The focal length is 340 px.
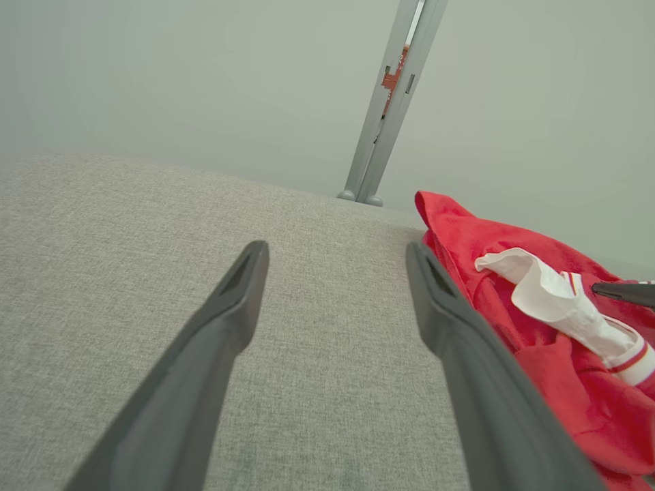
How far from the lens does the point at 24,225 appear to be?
23.9cm

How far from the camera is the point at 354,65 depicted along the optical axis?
1.954 feet

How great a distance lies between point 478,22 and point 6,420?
2.479 feet

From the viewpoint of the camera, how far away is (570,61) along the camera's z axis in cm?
60.9

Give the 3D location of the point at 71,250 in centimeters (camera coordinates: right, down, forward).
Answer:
(-18.0, 0.4, 23.0)

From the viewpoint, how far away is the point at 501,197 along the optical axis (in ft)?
2.554

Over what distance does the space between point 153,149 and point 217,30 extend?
0.264m

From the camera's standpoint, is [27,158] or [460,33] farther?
[460,33]

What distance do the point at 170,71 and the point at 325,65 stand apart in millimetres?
281

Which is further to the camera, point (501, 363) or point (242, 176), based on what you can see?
point (242, 176)

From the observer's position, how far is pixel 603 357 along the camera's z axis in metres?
0.204

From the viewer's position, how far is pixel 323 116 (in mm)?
645

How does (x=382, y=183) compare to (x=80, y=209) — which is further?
(x=382, y=183)

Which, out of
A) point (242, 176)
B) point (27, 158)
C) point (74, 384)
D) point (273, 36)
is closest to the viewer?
point (74, 384)

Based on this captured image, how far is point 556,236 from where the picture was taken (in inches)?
33.78

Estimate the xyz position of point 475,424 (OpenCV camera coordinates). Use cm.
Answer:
(2.9, 3.5, 6.5)

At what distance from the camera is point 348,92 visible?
2.041 ft

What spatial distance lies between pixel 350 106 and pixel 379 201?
0.737ft

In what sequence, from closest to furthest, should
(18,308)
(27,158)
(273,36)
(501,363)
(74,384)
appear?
1. (501,363)
2. (74,384)
3. (18,308)
4. (27,158)
5. (273,36)

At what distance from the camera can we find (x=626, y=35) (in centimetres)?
58.4

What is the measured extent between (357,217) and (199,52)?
1.463 ft

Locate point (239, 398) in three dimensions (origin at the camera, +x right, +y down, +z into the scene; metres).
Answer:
(-0.046, 0.080, 0.176)

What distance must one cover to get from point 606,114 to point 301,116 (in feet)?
2.098
